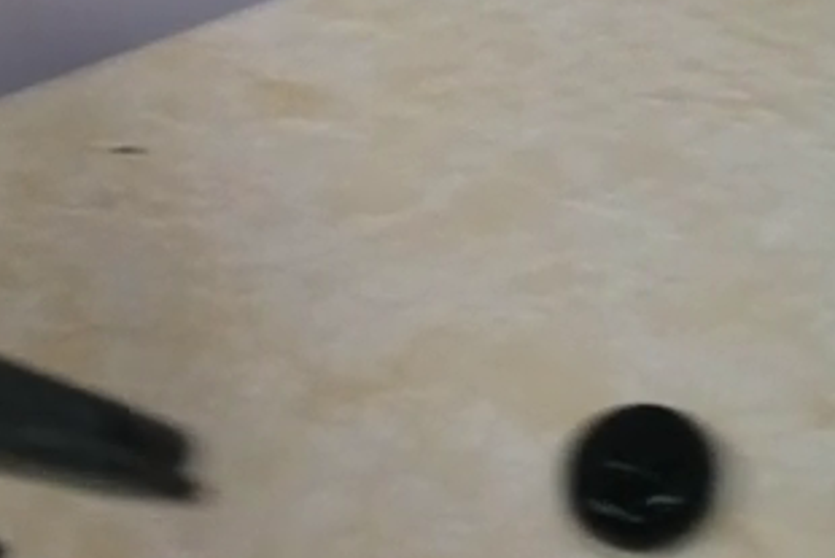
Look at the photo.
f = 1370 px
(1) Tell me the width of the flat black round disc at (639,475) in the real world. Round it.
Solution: About 5 cm
